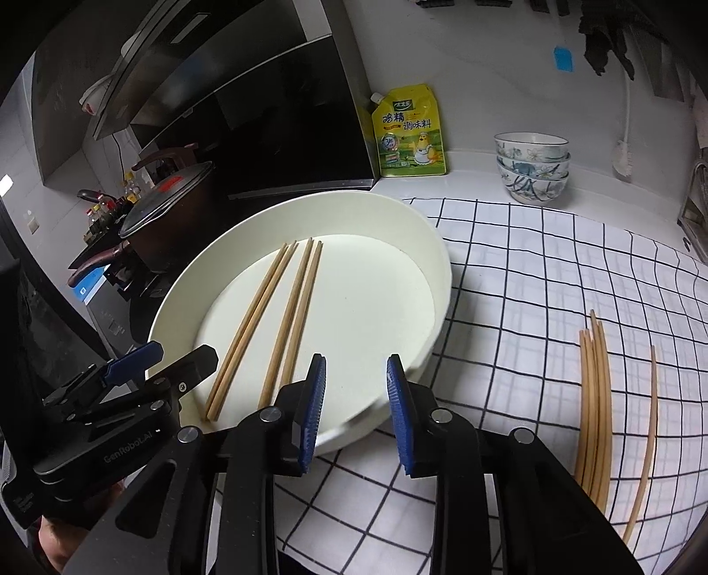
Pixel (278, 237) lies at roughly 13.5 in from the camera.
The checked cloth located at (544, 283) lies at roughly 9.4 in from the camera.
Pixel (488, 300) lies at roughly 9.7 in from the camera.
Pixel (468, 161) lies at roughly 16.7 in from the camera.
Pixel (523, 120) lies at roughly 12.6 in from the camera.
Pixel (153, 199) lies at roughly 11.2 in from the camera.
